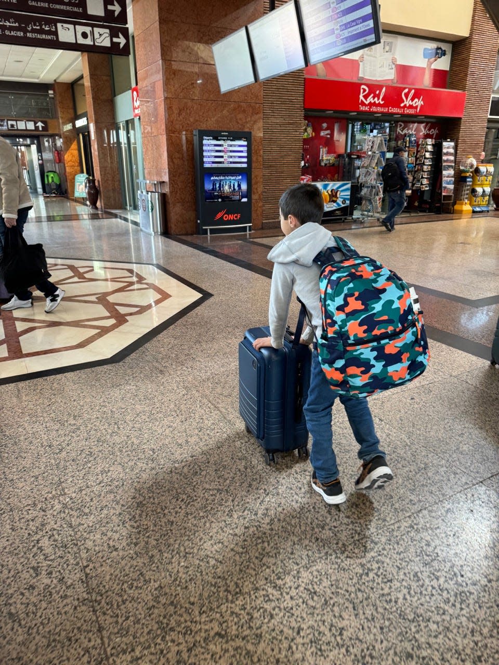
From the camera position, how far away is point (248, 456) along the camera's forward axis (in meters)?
2.21

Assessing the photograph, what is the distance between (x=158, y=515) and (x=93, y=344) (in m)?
2.10

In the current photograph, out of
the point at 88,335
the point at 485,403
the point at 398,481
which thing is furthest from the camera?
the point at 88,335

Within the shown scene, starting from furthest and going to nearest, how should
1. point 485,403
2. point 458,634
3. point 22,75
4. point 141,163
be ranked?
point 22,75
point 141,163
point 485,403
point 458,634

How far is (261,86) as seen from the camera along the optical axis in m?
9.14

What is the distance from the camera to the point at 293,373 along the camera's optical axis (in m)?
1.99

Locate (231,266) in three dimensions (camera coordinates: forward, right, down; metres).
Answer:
(6.24, -0.26, -0.92)

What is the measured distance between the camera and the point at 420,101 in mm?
11688

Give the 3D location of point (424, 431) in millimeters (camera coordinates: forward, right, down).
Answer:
(2418, 952, 540)

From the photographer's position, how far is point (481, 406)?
2.68 m

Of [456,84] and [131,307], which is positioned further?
[456,84]

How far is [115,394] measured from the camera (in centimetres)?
283

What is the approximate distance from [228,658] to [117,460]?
1.12 m

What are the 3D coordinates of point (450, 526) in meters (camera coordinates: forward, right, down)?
(1.77, 0.80, 0.77)

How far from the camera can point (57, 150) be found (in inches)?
797

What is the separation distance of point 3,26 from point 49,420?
5839 mm

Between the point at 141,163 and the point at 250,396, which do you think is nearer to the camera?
the point at 250,396

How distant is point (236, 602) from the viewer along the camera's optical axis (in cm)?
145

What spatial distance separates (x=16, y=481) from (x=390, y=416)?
1.96m

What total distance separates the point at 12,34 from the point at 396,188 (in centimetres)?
691

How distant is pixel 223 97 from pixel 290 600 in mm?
9140

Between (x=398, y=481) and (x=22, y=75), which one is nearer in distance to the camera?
(x=398, y=481)

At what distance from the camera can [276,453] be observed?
2.22 m
